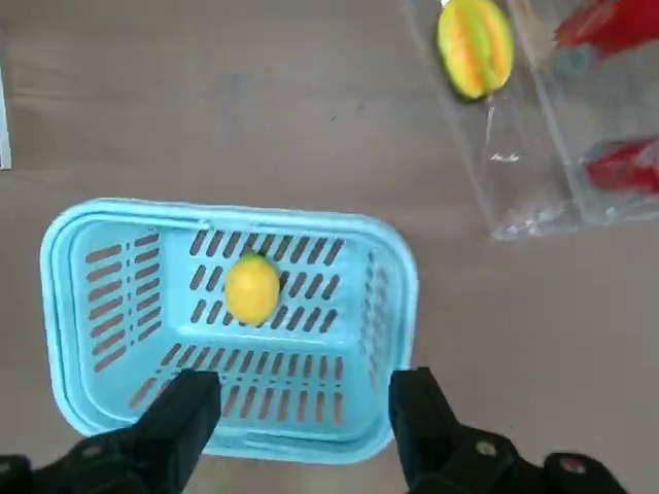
If crop_x is updated from the small yellow fruit located at (252,280)'s center x to the larger yellow-green fruit located at (475,33)'s center x, does the crop move toward the left or right? Right
To have a horizontal scan of the image reach the larger yellow-green fruit located at (475,33) before the small yellow fruit located at (252,280), should it begin at the left or right edge? Right
Printing this photo line by line beginning at the top, would the small yellow fruit located at (252,280) start printing later than the larger yellow-green fruit located at (475,33)? Yes
